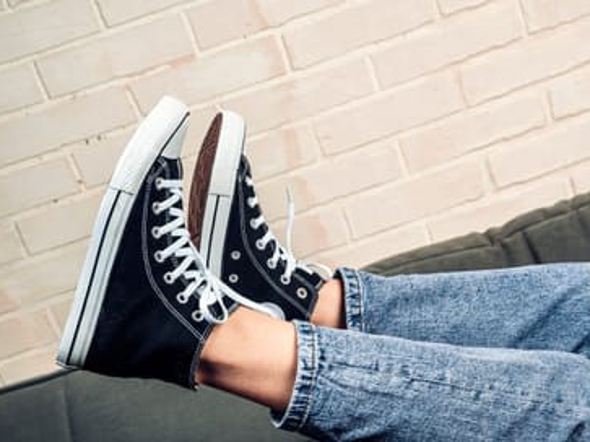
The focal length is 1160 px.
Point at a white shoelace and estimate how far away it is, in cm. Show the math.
Pixel: (190, 260)
Edges: (156, 182), (221, 322)
Span in pixels = sqrt((221 - 156)^2 + (322 - 182)^2) = 154 px
Actual span: about 15.5 cm
Distance = focal length * actual span / span in pixels = 1160 * 15.5 / 154 = 116.8 cm
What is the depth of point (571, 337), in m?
1.23
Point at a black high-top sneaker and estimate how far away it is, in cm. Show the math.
Pixel: (145, 267)
Edges: (135, 374), (164, 98)
Span in pixels = sqrt((164 - 135)^2 + (374 - 98)^2) = 278 px
Actual span: about 27.1 cm
Distance = focal length * actual span / span in pixels = 1160 * 27.1 / 278 = 113.1 cm
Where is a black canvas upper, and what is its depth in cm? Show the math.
Pixel: (148, 299)
Edges: (145, 376), (158, 158)
Span in pixels = sqrt((158 - 145)^2 + (376 - 158)^2) = 218 px
Actual span: about 21.1 cm
Distance = focal length * actual span / span in pixels = 1160 * 21.1 / 218 = 112.3 cm
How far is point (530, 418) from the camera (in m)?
1.07
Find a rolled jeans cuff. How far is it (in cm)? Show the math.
Pixel: (301, 381)
Edges: (291, 429), (311, 325)
Span in pixels = sqrt((311 - 291)^2 + (429 - 325)^2) = 106 px
Actual span: about 9.7 cm
Distance = focal length * actual span / span in pixels = 1160 * 9.7 / 106 = 106.2 cm
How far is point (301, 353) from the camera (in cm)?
106.8
